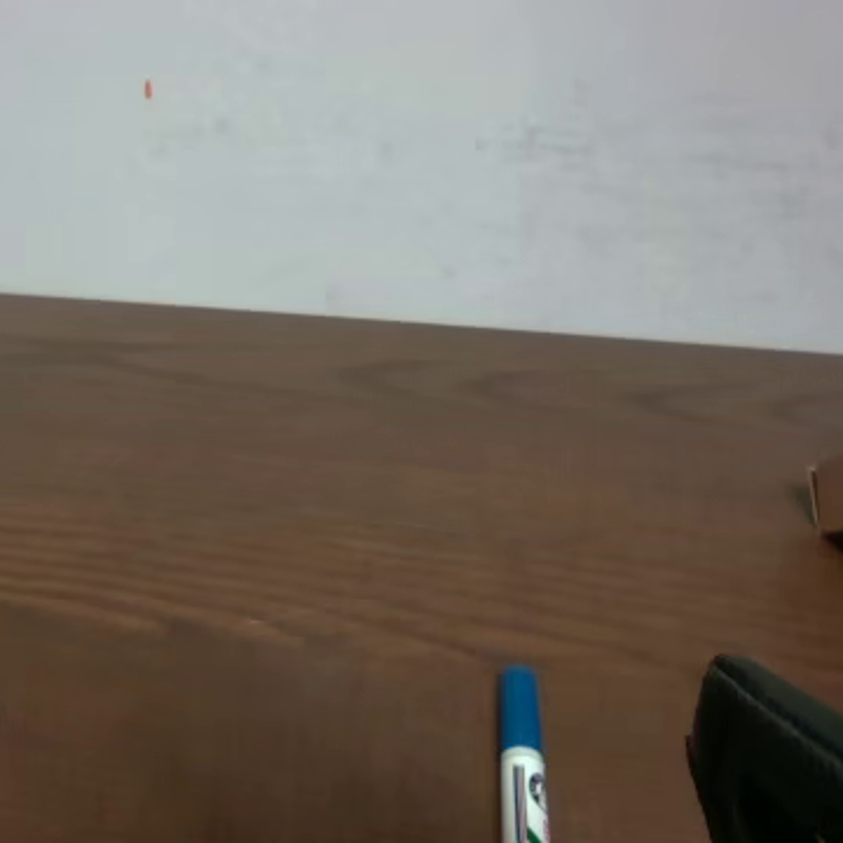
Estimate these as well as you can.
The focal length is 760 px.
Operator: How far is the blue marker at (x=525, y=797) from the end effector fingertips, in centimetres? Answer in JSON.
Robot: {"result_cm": 19.1}
